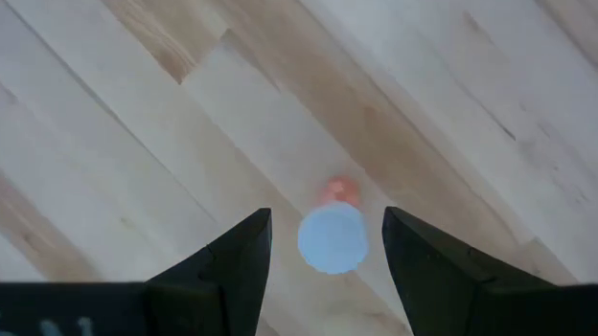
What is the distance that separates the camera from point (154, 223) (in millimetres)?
202

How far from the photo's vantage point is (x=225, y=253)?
71 mm

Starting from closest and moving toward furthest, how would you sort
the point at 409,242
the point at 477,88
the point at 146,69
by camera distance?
1. the point at 409,242
2. the point at 477,88
3. the point at 146,69

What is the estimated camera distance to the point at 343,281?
0.18 meters

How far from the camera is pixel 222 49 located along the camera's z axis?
0.563ft

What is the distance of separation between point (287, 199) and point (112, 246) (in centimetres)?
13.0

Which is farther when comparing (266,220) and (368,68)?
(368,68)

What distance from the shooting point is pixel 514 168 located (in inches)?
6.15

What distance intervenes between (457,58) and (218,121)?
0.426 feet

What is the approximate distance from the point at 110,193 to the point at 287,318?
0.14m

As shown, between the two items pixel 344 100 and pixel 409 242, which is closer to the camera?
pixel 409 242

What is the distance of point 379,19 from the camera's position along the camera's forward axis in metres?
0.15

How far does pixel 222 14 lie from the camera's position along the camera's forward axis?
0.17 metres

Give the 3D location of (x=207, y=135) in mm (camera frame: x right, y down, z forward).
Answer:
(-54, -19, 183)

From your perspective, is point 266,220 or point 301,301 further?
point 301,301

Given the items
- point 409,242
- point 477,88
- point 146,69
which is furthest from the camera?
point 146,69

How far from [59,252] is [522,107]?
0.994 ft

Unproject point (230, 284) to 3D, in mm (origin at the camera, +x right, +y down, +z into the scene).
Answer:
(-14, 24, 64)

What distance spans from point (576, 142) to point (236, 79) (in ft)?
0.57

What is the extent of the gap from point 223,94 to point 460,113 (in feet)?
0.41

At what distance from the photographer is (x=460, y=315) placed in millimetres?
62

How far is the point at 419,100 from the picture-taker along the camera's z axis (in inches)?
6.23

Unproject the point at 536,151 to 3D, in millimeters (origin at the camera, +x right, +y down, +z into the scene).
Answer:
(118, -8, 153)
